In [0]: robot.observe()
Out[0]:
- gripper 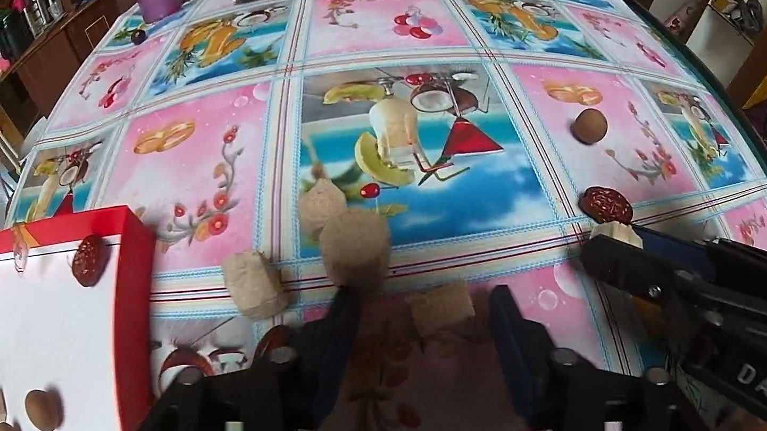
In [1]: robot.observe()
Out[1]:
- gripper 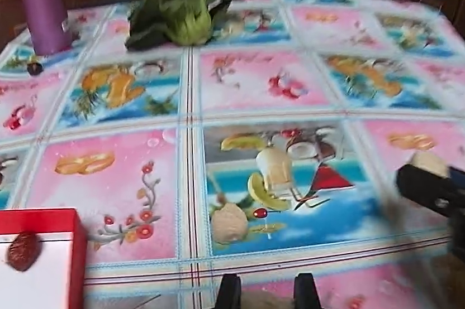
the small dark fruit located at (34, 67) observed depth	34.1 centimetres.
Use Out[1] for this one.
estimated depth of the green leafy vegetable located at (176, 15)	35.4 centimetres.
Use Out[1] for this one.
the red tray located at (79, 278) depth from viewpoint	17.7 centimetres.
